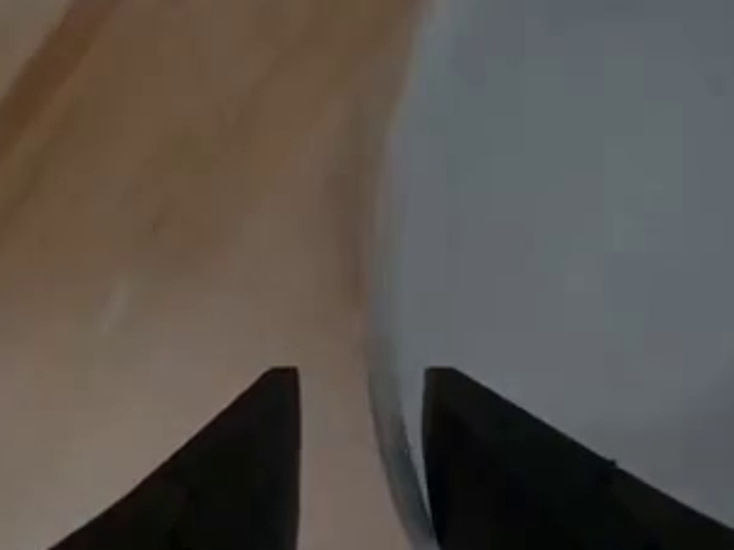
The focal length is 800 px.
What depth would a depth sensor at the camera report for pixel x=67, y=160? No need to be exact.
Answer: The depth is 13 centimetres.
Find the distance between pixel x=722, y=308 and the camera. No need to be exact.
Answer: Depth: 17 centimetres.
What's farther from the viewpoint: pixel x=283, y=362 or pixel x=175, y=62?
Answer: Pixel x=283, y=362 is further.
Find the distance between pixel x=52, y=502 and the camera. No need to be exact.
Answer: It's roughly 14 centimetres from the lens.
